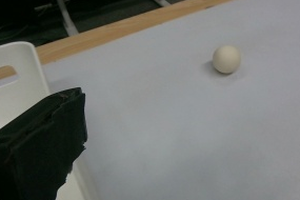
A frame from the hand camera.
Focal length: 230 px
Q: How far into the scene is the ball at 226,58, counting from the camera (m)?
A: Depth: 0.309 metres.
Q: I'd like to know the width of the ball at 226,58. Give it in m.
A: Just about 0.039 metres.
